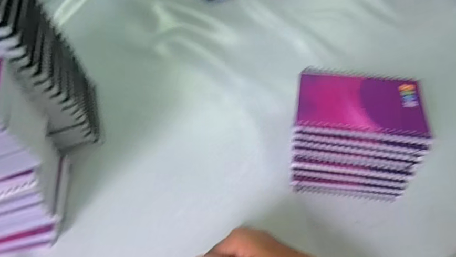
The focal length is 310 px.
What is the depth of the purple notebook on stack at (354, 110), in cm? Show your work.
Edge pixels: (296, 106), (428, 119)
True span ≈ 13.9 cm
Apparent span = √((428 - 296)² + (119 - 106)²) = 133 px
Distance from the camera = focal length × true span / apparent span = 310 × 13.9 / 133 = 32.4 cm
